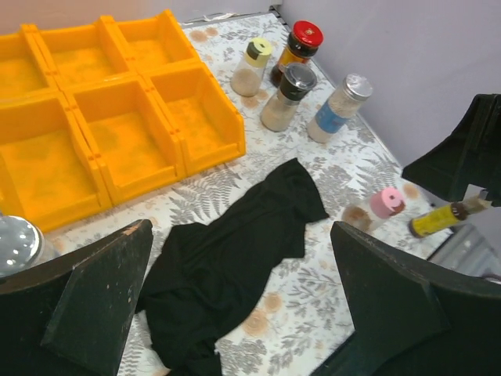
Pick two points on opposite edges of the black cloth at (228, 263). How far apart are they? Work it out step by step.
True span ≈ 16.7 cm
Endpoints: (174, 226), (263, 288)
Span in the image = sqrt((263 - 174)^2 + (288 - 226)^2) = 108 px
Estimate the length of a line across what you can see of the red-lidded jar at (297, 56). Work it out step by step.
True span ≈ 5.3 cm
Endpoints: (284, 50), (307, 61)
Span in the image = sqrt((307 - 284)^2 + (61 - 50)^2) = 25 px
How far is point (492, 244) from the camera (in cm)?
67.5
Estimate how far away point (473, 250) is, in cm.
66.6
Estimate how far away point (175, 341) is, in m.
0.37
